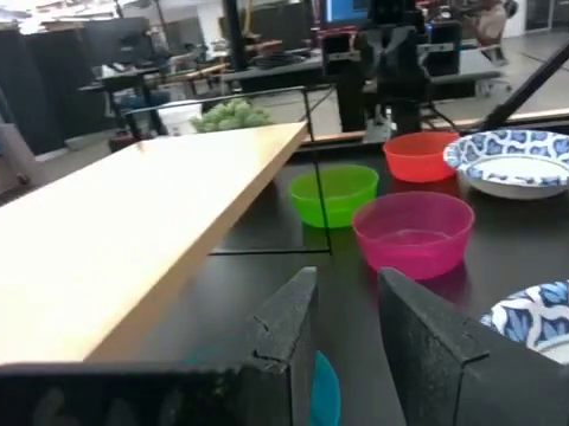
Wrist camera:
**Question:** Would you say point (x=110, y=294) is behind point (x=83, y=95), depth-wise, from the camera's view? Reply YES or NO.
**Answer:** NO

**Question:** What's the 3D distance point (x=83, y=95) to point (x=442, y=329), in centimetres? Roughly is fine. Number only.
**Answer:** 592

**Question:** depth from camera for point (x=505, y=271)
Give it in centimetres. Roughly is fine. Number only.
**Answer:** 34

